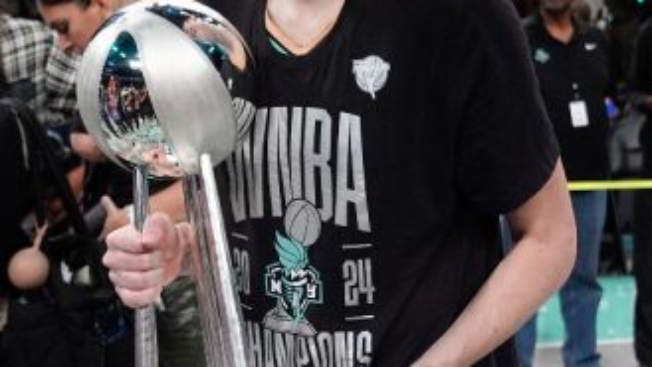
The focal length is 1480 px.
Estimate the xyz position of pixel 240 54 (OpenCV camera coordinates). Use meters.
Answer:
(-0.10, -0.16, 1.80)

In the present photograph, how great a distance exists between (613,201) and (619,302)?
0.84 meters

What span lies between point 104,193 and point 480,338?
2.70 meters

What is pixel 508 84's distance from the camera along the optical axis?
1928mm

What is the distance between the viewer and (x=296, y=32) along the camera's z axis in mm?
2000

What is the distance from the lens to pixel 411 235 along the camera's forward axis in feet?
6.37

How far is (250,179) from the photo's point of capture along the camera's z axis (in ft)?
6.57

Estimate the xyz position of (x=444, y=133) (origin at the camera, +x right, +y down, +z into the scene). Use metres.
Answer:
(0.16, -0.07, 1.94)

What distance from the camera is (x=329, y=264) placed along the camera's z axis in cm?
196

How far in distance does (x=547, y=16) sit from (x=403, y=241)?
4.32 metres

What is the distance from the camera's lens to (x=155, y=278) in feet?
5.82

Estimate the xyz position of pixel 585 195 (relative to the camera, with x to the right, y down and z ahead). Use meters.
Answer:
(1.09, 0.05, 6.17)

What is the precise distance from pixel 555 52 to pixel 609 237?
90.4 inches

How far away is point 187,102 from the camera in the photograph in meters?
1.68

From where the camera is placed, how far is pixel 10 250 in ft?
11.3

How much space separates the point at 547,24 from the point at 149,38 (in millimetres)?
4603

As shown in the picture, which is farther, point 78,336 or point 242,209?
point 78,336

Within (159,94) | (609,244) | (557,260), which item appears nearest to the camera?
(159,94)

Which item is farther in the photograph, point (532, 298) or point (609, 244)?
point (609, 244)

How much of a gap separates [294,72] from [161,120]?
335 mm

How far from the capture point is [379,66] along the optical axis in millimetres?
1926

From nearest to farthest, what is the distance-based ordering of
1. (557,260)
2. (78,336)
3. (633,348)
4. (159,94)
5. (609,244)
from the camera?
(159,94) < (557,260) < (78,336) < (633,348) < (609,244)
